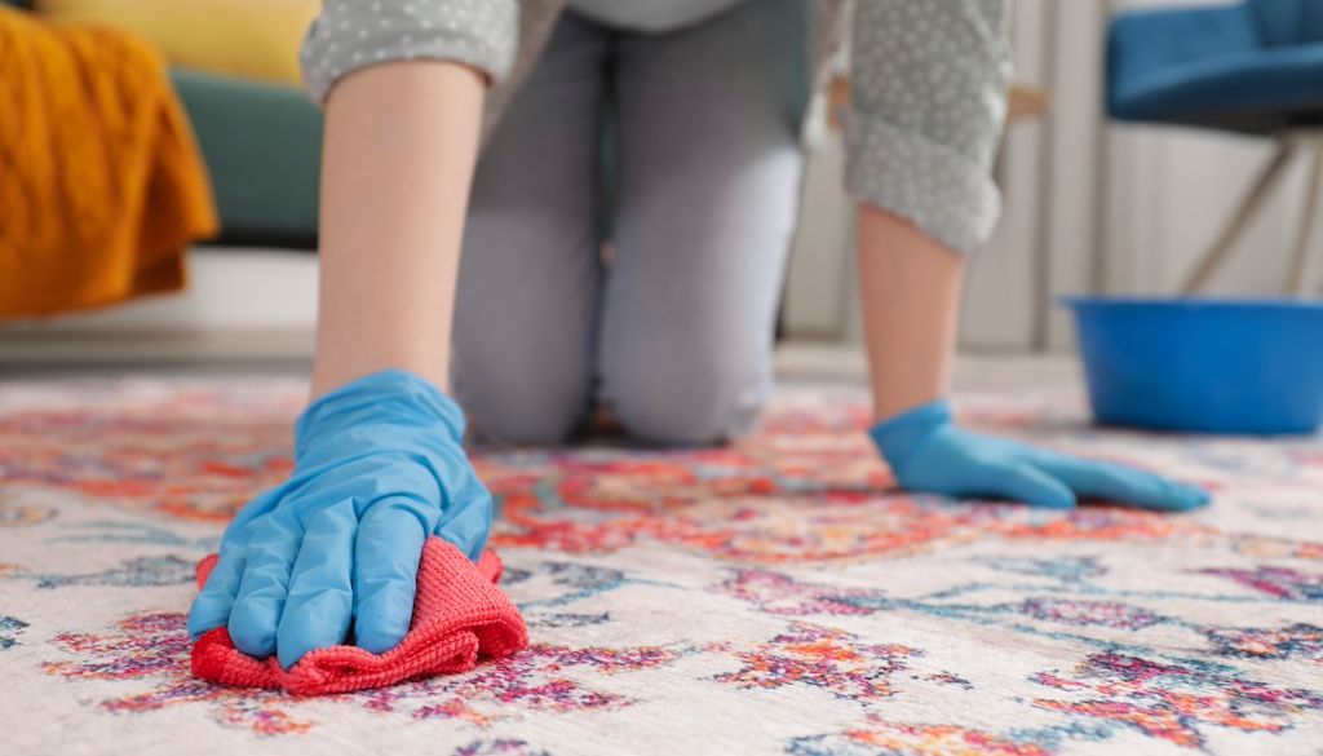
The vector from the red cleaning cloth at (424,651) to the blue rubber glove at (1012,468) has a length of 50.6 cm.
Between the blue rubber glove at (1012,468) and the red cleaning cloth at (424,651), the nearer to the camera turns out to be the red cleaning cloth.
